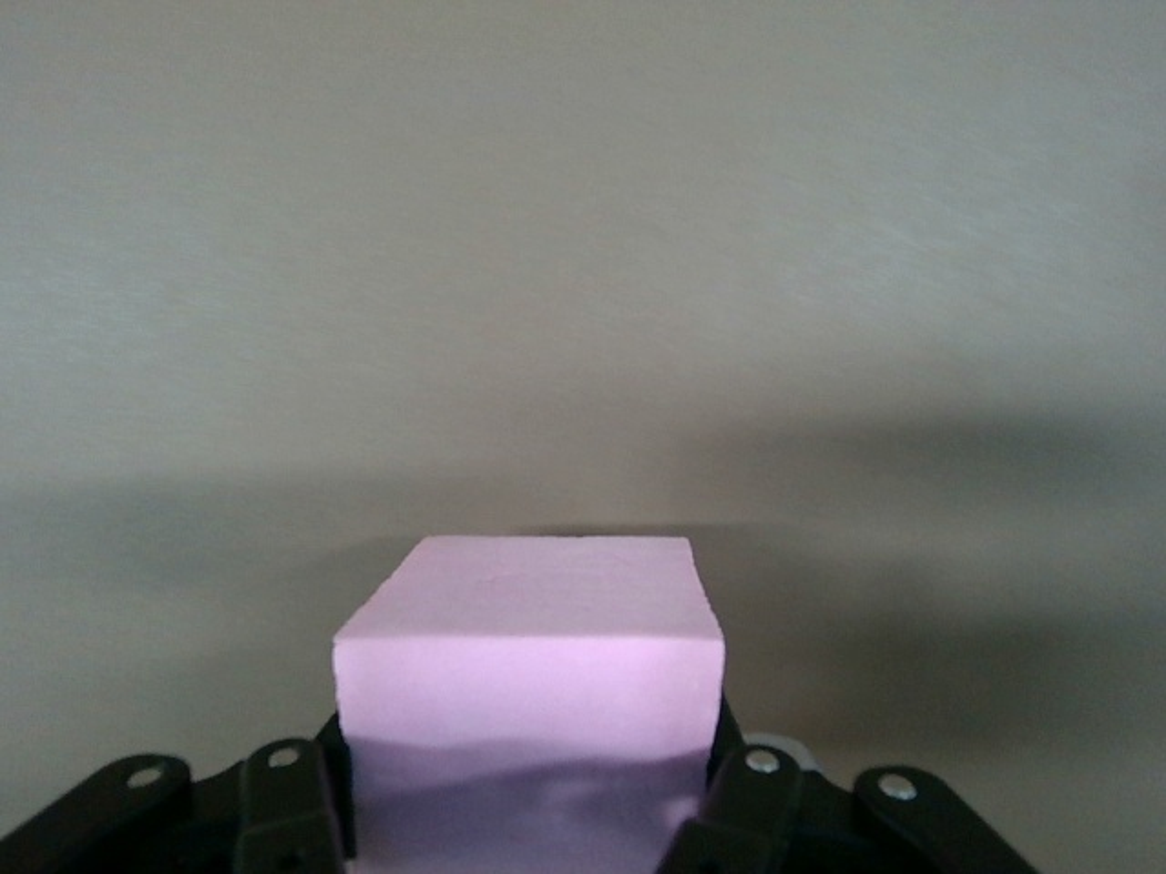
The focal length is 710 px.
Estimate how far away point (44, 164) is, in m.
0.19
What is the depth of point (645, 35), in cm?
19.3
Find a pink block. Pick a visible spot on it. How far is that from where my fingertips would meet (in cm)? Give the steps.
Where the fingertips would meet: at (544, 711), depth: about 16.4 cm
Pink block: at (529, 681), depth: about 11.4 cm
Ahead = object depth - fingertip depth = 11.4 - 16.4 = -5.0 cm
Right of the fingertips: about 0.1 cm
Down from the fingertips: about -2.4 cm
Straight-line distance = sqrt(ahead^2 + right^2 + down^2) = sqrt((-5.0)^2 + 0.1^2 + (-2.4)^2) = 5.5 cm
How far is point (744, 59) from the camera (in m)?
0.19
